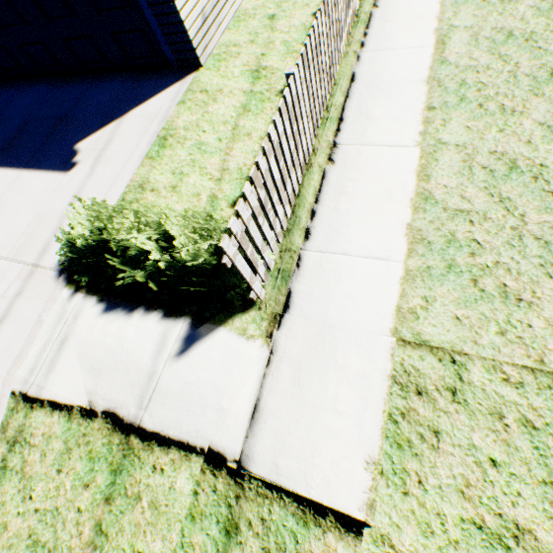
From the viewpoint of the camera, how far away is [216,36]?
6.72 metres

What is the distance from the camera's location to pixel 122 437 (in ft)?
11.0

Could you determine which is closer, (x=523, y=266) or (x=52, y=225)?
(x=523, y=266)

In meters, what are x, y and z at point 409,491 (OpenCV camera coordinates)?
(1.07, 1.72, 2.62)

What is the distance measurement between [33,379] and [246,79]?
594 cm

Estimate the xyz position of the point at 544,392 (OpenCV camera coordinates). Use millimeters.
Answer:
(2246, 966, 2686)

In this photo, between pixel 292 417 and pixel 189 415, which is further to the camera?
pixel 189 415

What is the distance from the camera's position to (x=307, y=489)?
2.79 meters

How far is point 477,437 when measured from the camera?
2663 mm

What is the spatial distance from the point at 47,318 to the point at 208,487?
314 centimetres

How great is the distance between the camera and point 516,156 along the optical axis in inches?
146

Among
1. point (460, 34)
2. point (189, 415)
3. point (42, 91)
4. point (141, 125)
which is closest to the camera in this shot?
point (189, 415)

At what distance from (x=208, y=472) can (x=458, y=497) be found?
211 cm

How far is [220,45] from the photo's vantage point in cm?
673

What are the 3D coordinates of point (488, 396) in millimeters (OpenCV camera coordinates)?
(1826, 1028, 2766)

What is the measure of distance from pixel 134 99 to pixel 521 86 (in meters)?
6.88

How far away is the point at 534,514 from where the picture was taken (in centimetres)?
239

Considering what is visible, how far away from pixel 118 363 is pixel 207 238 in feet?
5.92

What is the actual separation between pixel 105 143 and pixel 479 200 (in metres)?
6.42

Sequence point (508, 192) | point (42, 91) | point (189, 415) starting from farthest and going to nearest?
1. point (42, 91)
2. point (508, 192)
3. point (189, 415)

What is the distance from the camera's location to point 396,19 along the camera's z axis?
5.50 m

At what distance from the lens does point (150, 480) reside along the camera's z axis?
123 inches
